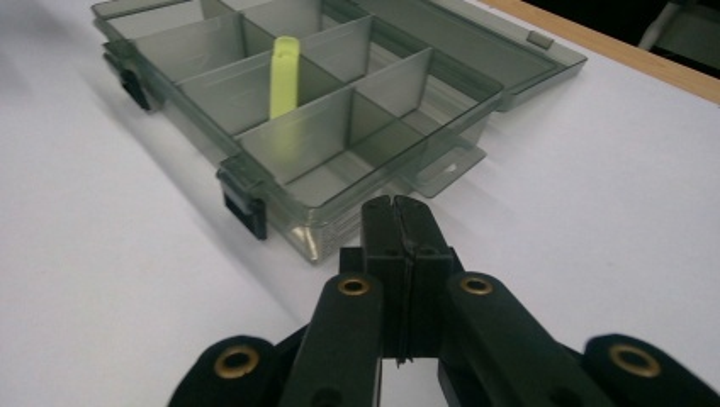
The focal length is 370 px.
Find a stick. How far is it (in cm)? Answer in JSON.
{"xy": [284, 75], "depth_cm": 18.3}
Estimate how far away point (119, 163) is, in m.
0.189
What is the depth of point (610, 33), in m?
1.706
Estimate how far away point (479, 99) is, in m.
0.200
